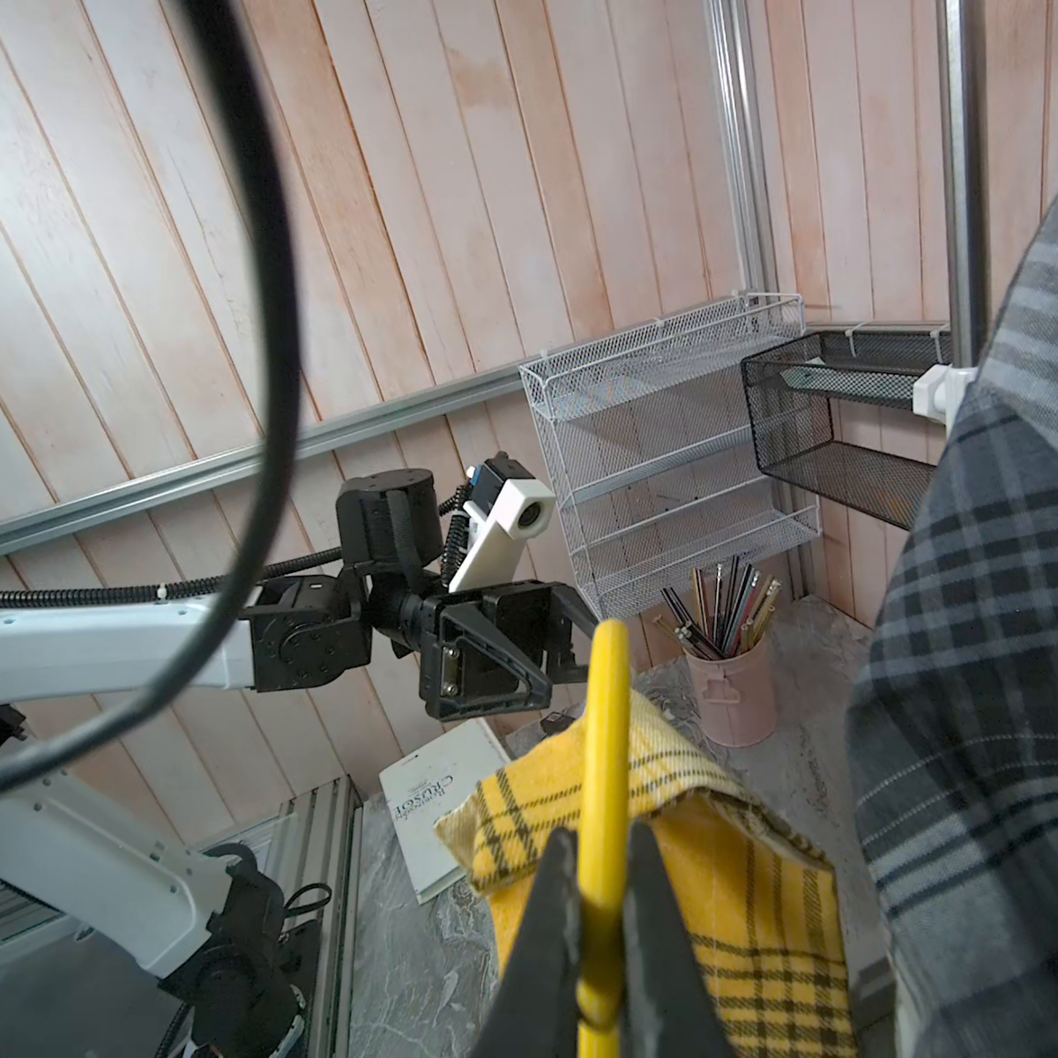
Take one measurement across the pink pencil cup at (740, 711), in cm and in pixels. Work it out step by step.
Real size ≈ 10.6 cm
Edge pixels: (729, 659), (747, 745)
Apparent size = √((747 − 729)² + (745 − 659)²) = 88 px
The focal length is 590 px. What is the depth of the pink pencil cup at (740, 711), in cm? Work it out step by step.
Distance = focal length × real size / apparent size = 590 × 10.6 / 88 = 71.1 cm
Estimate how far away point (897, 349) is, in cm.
61.0
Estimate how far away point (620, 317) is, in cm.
79.8
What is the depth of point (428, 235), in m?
0.70
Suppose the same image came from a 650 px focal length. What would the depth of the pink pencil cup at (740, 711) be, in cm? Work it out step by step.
Distance = focal length × real size / apparent size = 650 × 10.6 / 88 = 78.3 cm
